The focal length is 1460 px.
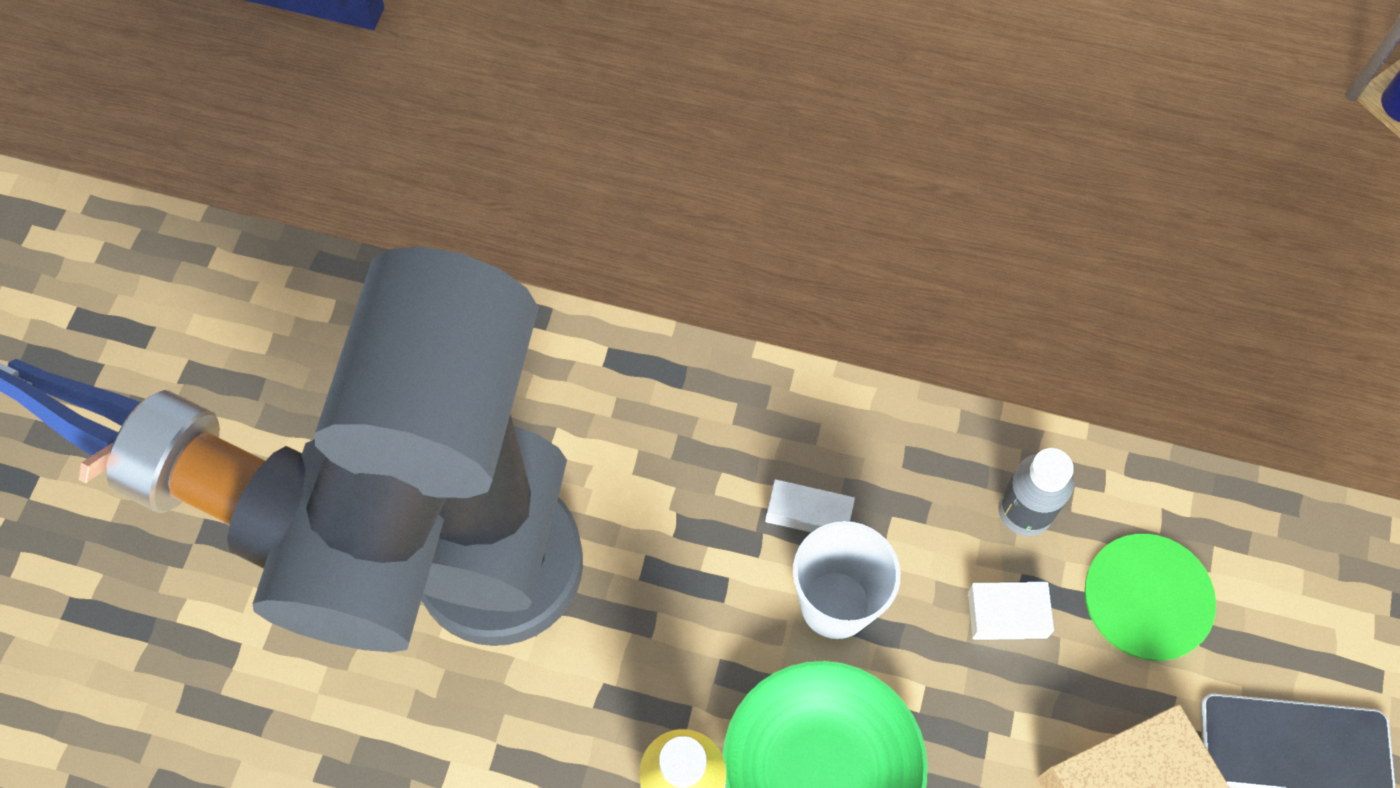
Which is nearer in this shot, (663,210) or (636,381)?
(636,381)

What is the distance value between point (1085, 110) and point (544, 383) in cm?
120.8

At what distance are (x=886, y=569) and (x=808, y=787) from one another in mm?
174

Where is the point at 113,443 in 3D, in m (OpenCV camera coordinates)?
(-0.374, 0.032, 0.934)

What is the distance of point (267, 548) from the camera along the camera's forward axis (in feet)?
3.03

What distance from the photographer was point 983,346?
6.499ft

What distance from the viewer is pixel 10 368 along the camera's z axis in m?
0.98

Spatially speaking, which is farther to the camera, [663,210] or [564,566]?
[663,210]

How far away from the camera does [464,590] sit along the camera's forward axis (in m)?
1.05

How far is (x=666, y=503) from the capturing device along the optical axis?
1.20 metres

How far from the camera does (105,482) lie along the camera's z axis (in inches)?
47.20

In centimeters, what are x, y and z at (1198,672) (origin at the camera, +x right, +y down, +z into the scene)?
(39.0, 21.8, 114.4)

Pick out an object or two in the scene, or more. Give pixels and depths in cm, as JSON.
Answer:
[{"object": "coaster", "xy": [1150, 597], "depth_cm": 116.5}, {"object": "phone", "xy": [1296, 743], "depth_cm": 111.5}]

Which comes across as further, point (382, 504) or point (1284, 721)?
point (1284, 721)

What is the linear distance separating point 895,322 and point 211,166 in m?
0.99

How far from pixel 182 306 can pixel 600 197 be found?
2.902 feet

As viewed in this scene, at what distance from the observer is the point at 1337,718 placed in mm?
1123

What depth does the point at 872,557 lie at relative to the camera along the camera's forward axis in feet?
3.68
